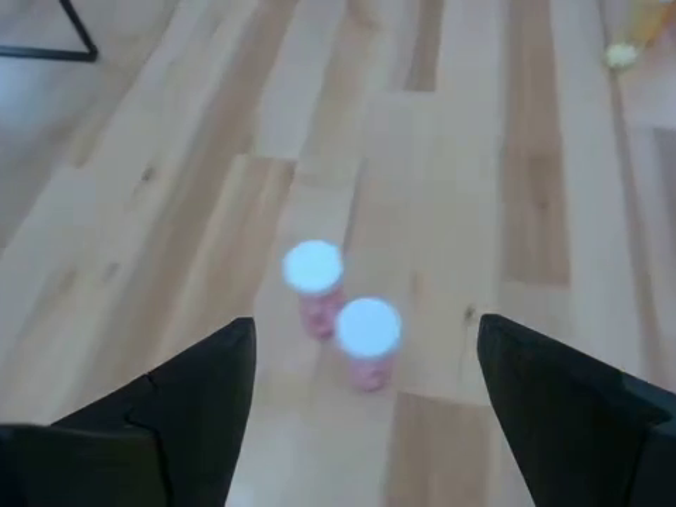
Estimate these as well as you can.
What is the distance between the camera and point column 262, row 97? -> Around 354 mm.
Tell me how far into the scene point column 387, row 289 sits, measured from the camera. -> Estimated at 263 mm.
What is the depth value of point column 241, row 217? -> I'd say 294 mm.
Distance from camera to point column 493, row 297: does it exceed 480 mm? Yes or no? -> no
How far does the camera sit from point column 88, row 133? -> Roughly 342 mm.
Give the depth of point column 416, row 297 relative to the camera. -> Maybe 259 mm.
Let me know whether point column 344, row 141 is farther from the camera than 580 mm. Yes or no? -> no
